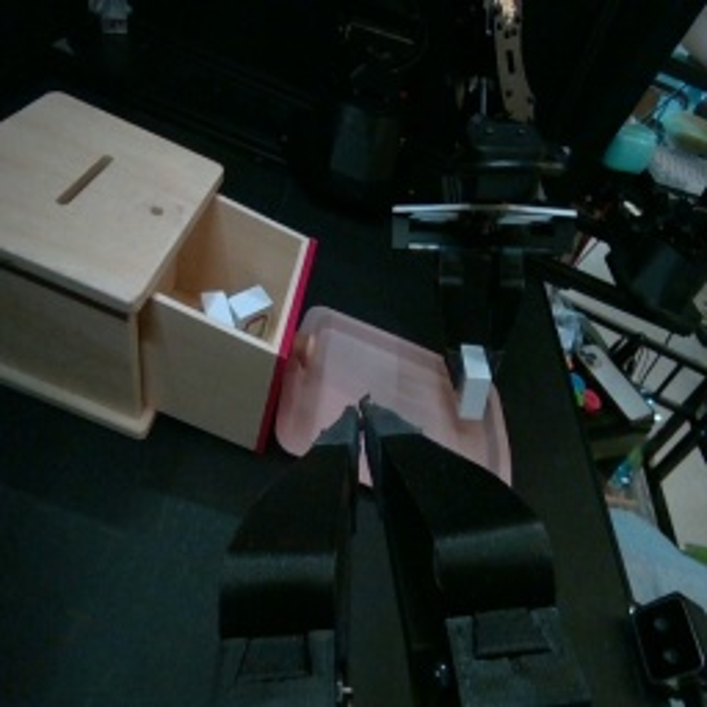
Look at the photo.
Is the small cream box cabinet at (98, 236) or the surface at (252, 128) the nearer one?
the small cream box cabinet at (98, 236)
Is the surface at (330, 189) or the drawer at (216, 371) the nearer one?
the drawer at (216, 371)
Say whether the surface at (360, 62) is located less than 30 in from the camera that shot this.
yes
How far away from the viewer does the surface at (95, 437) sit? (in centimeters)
about 34.1 cm
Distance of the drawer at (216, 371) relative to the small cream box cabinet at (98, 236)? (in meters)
about 0.109 m
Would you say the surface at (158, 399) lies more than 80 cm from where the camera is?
no
